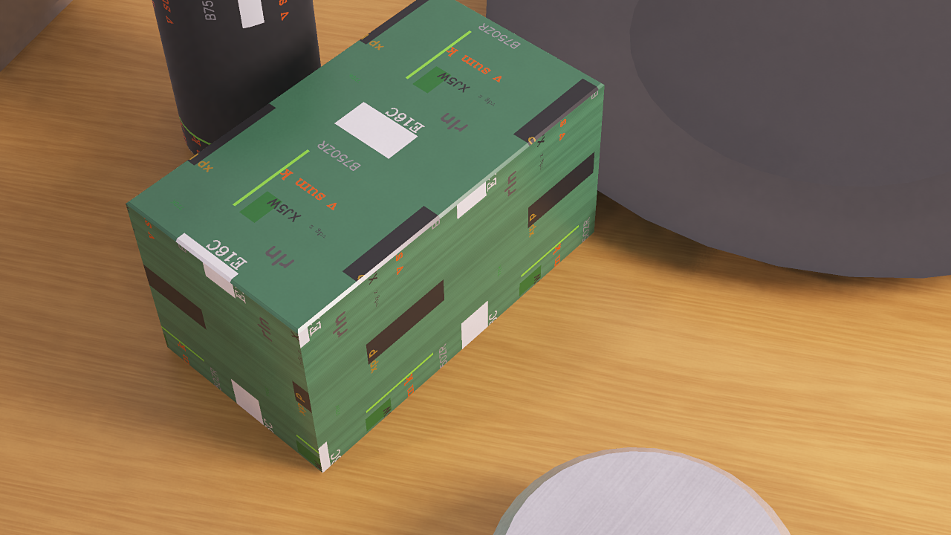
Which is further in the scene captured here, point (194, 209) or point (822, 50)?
point (822, 50)

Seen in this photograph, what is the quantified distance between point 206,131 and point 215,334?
10.0 cm

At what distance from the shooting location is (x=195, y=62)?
478 mm

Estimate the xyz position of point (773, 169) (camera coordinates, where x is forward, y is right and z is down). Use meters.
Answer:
(0.513, 0.106, -0.035)

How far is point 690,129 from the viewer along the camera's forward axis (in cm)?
52.6

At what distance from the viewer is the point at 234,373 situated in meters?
0.439

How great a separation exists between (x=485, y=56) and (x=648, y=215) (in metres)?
0.076

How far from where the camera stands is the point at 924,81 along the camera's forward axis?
54.1 cm

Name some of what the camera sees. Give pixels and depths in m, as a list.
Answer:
- box (371, 221): 0.410 m

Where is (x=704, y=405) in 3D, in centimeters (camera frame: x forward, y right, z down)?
(45.2, 7.2, 4.3)

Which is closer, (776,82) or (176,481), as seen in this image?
(176,481)

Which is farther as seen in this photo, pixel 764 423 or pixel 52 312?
pixel 52 312

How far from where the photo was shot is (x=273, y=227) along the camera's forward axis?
16.11 inches

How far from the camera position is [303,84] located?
0.448 meters

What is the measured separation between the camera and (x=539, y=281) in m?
0.486

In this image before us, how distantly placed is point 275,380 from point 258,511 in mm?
42

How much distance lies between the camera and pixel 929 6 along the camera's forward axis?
570 mm

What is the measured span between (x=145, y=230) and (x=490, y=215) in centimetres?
10.2
